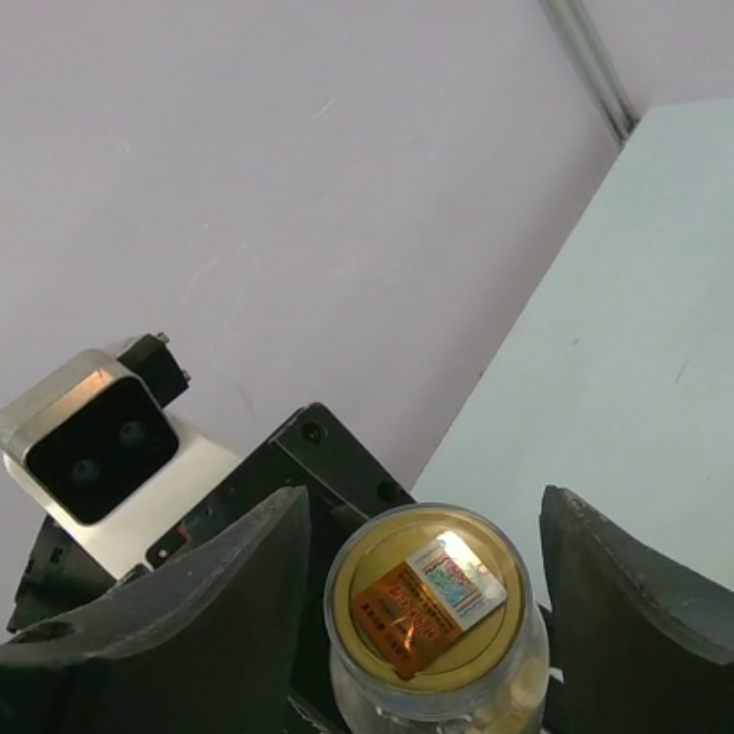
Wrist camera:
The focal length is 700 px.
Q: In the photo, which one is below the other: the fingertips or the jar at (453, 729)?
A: the jar at (453, 729)
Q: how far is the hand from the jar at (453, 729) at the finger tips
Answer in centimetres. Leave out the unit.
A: 4.6
